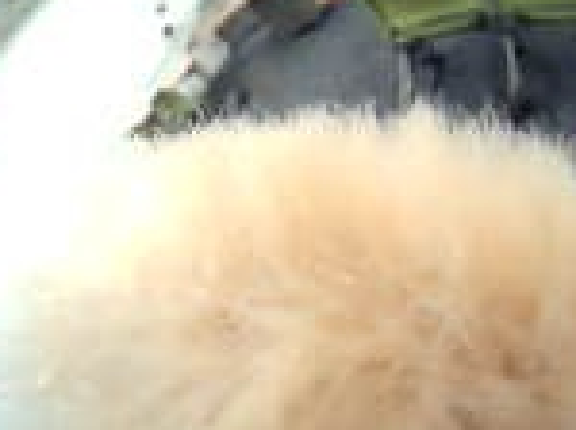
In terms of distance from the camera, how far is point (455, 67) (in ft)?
4.773

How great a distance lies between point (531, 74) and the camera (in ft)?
3.672

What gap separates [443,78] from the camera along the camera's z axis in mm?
1470

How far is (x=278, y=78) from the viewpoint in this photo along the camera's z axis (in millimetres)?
2752

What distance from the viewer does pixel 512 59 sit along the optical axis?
97.2cm

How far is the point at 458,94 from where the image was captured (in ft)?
4.458
